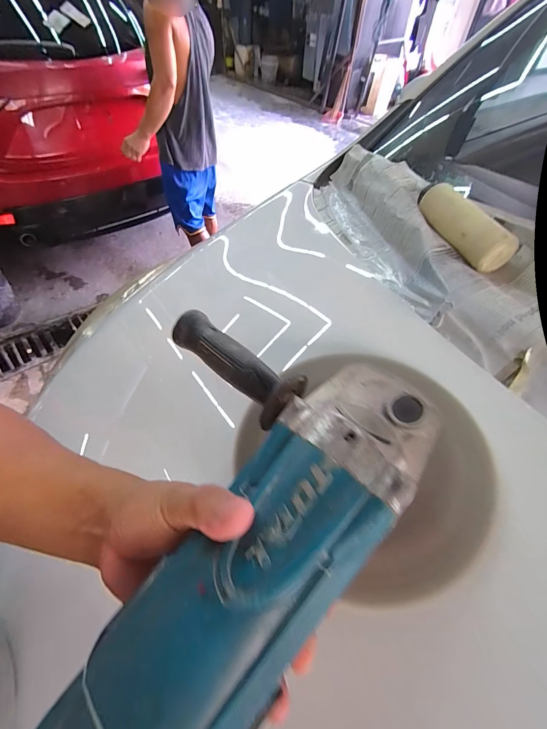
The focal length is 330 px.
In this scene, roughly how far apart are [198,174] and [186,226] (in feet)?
0.889

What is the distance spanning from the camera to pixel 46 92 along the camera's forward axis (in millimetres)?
1697

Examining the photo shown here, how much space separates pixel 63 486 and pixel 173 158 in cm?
192.7

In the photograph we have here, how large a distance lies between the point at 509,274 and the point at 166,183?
1.792m

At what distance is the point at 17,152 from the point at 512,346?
237.4cm

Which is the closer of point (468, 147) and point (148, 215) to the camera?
point (468, 147)

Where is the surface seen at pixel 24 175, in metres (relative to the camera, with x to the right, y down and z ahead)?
(-1.343, -1.023, 1.758)

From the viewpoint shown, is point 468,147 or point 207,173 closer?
point 468,147

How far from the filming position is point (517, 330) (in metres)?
0.351

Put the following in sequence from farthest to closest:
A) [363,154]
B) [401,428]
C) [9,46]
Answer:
[9,46] > [363,154] > [401,428]

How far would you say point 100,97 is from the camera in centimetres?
170.7

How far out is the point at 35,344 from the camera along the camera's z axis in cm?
180.9

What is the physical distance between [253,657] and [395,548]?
159 millimetres

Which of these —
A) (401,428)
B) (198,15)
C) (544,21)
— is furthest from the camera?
(198,15)

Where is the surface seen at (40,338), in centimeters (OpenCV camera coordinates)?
(-133.0, -14.8, 186.1)

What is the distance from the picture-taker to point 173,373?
1.616 m

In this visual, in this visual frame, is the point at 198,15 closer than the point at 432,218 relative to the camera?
No

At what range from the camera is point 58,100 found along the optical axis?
5.618ft

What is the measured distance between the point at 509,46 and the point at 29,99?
214.3cm

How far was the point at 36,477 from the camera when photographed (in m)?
0.242

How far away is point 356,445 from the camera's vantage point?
7.07 inches

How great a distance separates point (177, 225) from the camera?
1.880 meters

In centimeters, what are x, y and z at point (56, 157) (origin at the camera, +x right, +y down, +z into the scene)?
(-117.6, -112.1, 176.6)
